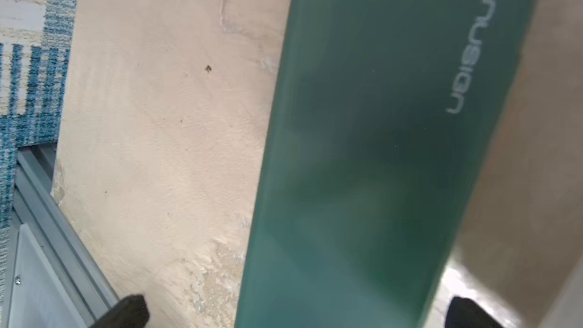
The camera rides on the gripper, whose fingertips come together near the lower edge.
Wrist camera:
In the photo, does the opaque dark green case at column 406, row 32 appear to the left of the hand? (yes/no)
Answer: No.
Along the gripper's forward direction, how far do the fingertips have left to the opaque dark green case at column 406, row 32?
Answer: 1.1 in from the fingertips.
